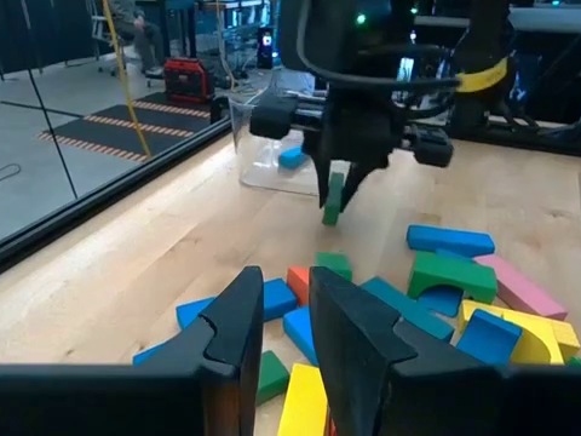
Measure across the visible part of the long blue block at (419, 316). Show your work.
Physical span: about 7.2 cm
Opposite edges: (366, 281), (450, 336)
Span in the image = sqrt((450 - 366)^2 + (336 - 281)^2) = 100 px
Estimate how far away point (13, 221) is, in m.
2.00
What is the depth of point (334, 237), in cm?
39.9
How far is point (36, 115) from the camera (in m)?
3.54
